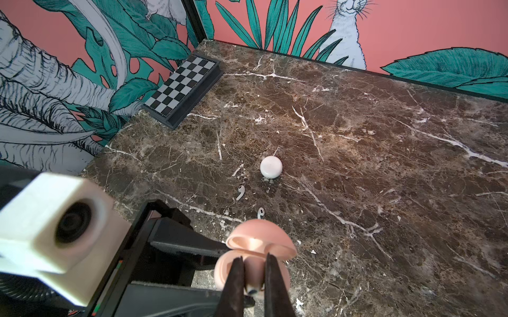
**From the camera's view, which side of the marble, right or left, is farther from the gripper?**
Right

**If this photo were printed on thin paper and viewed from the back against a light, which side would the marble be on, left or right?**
Left

